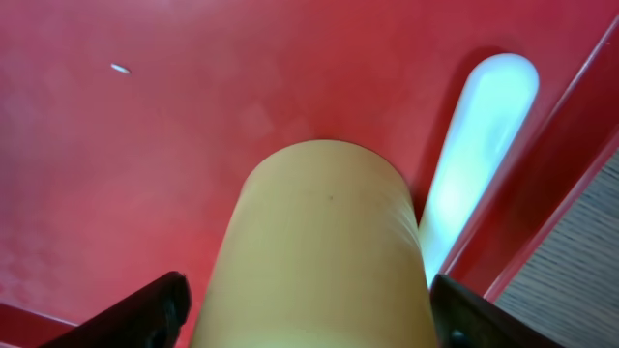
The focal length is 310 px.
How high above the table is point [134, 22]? 0mm
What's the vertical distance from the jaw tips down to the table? 47mm
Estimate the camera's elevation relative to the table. 119mm
